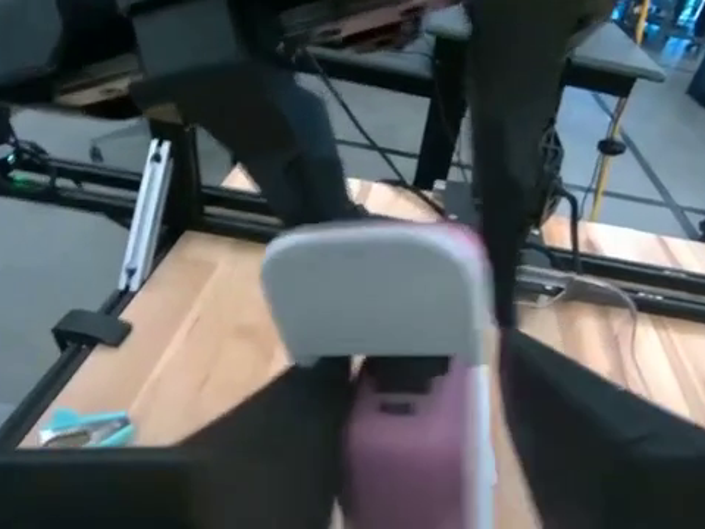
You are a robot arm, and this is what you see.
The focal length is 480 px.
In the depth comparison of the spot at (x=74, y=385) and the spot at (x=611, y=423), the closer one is the spot at (x=611, y=423).
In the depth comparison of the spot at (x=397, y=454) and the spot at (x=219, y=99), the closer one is the spot at (x=397, y=454).
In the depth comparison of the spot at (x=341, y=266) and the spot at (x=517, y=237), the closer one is the spot at (x=341, y=266).
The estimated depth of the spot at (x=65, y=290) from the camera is 163.2 cm.
